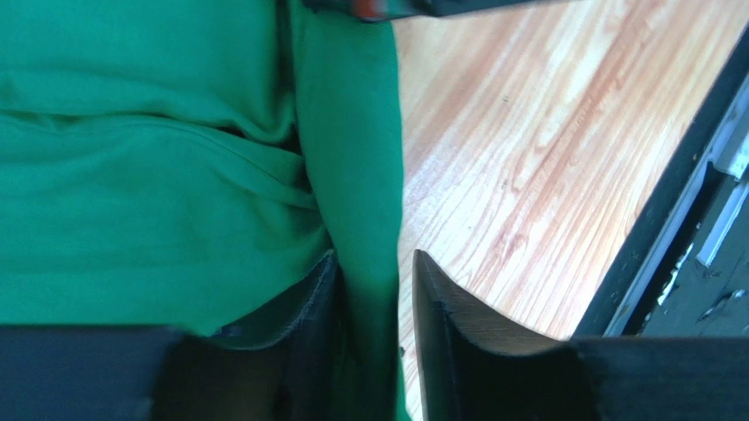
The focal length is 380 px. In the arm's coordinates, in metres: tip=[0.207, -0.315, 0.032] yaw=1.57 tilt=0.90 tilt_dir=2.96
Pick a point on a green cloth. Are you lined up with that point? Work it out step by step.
Green cloth: pixel (170, 220)
Going straight down, the gripper lands at: (377, 262)
Error right in the image ≈ -0.080 m
Error up in the image ≈ 0.016 m
Image right, in the arm's axes = (cos(yaw), sin(yaw)) = (cos(1.57), sin(1.57)) = (0.001, 1.000)
Image up, in the arm's axes = (-sin(yaw), cos(yaw)) = (-1.000, 0.001)
Move = error right × image right + error up × image up = -0.080 × (0.001, 1.000) + 0.016 × (-1.000, 0.001) = (-0.016, -0.080) m
Goal = tip + move = (0.207, -0.315) + (-0.016, -0.080) = (0.191, -0.395) m
Length of the move = √((-0.016)² + (-0.080)²) = 0.082 m
Lined up (within 0.02 m)? 0.082 ≥ 0.02, so no
